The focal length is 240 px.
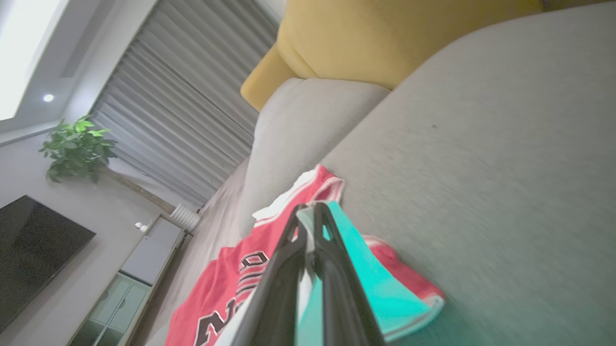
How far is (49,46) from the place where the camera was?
2393mm

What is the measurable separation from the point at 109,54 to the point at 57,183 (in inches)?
65.14

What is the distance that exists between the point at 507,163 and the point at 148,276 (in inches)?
109.93

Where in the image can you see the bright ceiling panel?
(23, 44)

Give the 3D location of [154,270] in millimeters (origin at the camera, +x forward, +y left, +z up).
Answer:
(2259, 1523, -964)

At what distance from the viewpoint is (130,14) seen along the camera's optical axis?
282.9 centimetres

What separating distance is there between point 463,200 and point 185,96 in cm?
389.1

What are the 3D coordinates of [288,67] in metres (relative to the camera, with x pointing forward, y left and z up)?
(2.617, 0.202, 1.114)

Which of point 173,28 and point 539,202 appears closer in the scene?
point 539,202

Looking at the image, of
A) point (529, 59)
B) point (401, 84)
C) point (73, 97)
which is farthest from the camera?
point (73, 97)

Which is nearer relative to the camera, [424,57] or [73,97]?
[424,57]

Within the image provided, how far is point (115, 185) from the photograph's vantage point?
121.91 inches

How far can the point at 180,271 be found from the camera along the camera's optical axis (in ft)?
7.758

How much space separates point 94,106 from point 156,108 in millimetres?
801

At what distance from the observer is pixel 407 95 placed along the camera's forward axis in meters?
0.343

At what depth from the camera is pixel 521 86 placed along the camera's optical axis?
0.198m

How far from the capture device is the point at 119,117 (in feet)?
11.067

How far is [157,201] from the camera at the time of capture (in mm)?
3204
